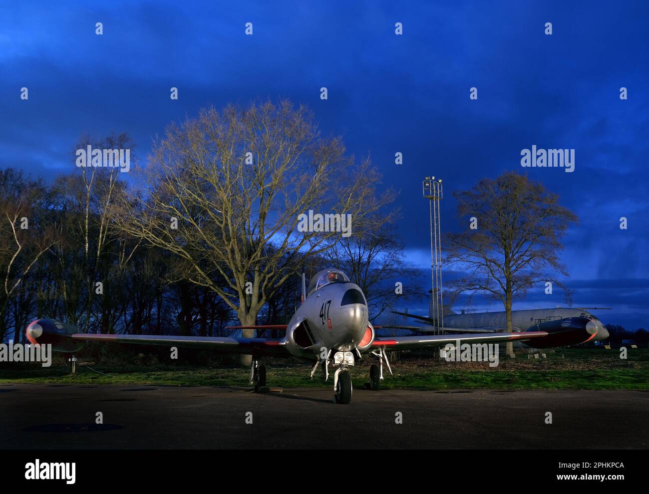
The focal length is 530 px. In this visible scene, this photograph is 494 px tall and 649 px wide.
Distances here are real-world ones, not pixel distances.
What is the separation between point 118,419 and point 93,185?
111 ft

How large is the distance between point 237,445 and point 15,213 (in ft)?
114

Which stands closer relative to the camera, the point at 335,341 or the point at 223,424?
the point at 223,424

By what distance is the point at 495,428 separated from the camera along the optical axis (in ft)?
27.0

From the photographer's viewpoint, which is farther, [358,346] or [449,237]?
[449,237]

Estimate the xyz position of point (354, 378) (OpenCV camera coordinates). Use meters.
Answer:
(1.26, 5.52, 22.28)

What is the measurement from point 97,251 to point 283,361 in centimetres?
1589

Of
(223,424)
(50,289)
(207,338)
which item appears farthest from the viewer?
(50,289)

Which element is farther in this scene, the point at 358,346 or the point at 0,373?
the point at 0,373

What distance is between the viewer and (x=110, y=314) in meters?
40.8

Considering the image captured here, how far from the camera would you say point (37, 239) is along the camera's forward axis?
35.7m

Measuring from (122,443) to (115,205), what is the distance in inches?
1007

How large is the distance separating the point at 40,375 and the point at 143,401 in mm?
14630

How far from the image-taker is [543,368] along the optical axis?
27109 mm

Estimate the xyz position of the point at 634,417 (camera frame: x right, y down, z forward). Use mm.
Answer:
(5635, 3101, 9703)

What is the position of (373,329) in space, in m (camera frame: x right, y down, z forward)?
(1.42, 2.37, 15.37)

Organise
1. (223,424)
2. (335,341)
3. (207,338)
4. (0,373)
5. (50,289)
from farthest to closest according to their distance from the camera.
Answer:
(50,289) > (0,373) > (207,338) > (335,341) > (223,424)

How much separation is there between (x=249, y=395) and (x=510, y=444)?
9.67 metres

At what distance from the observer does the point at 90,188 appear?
39281 mm

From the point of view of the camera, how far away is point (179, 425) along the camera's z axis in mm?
8656

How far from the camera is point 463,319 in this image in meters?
63.3

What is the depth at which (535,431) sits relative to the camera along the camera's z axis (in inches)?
309

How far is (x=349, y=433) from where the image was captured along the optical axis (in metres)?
7.84
